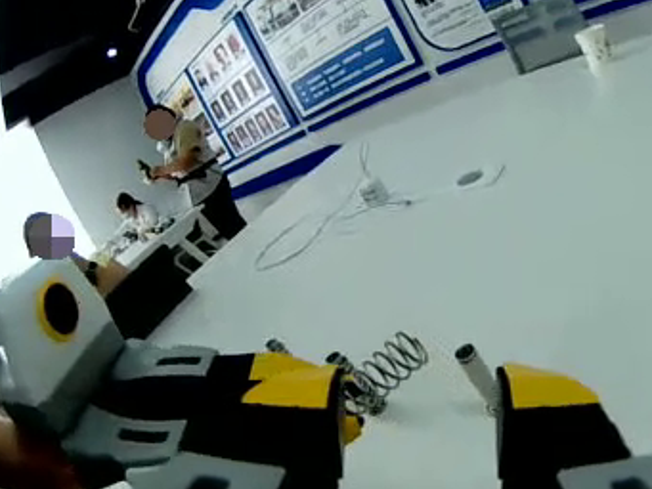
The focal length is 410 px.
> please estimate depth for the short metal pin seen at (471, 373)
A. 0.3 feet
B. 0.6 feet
B
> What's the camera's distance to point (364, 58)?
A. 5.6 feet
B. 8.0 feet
B
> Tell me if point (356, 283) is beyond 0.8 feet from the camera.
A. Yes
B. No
A
